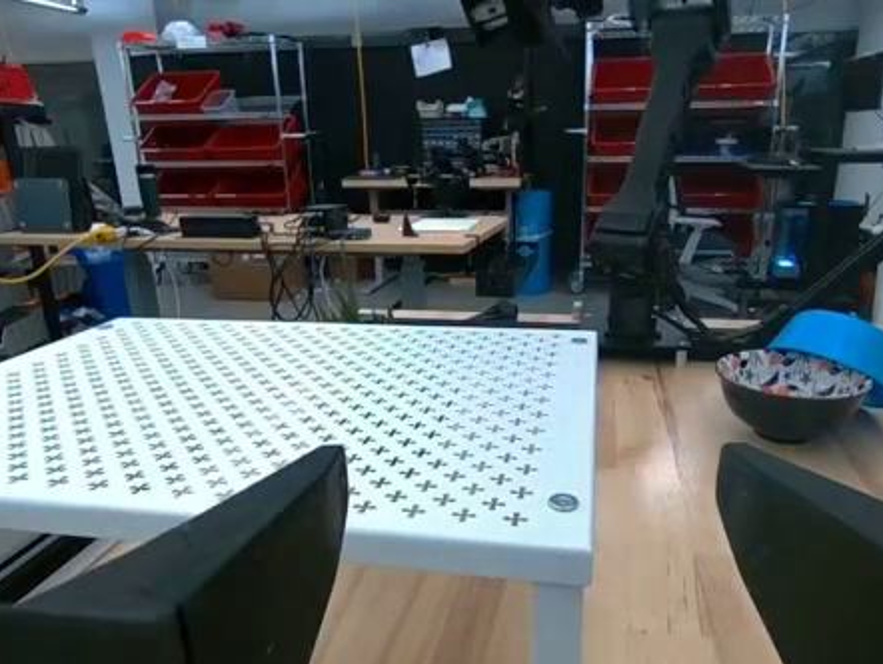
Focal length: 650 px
**Question:** Along the line the hand is pointing, how far ahead of the fingertips does the white perforated box at (100, 437) lie, in cm?
**Answer:** 13.5 centimetres

**Question:** Estimate the left/right move needed to align the gripper with the white perforated box at (100, 437). (Unit: cm)
**Answer:** 16.3 centimetres left

